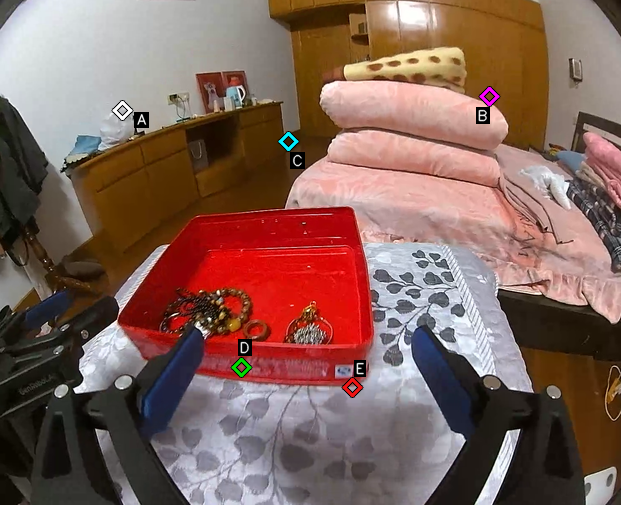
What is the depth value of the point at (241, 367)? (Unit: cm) about 19.9 centimetres
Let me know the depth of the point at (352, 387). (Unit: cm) about 20.8 centimetres
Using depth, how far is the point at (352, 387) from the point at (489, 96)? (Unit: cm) about 335.6 centimetres
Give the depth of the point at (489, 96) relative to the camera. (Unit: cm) about 202.4 centimetres
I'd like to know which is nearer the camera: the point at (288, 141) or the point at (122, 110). the point at (122, 110)
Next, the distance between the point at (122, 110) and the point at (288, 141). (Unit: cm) about 254.8 centimetres
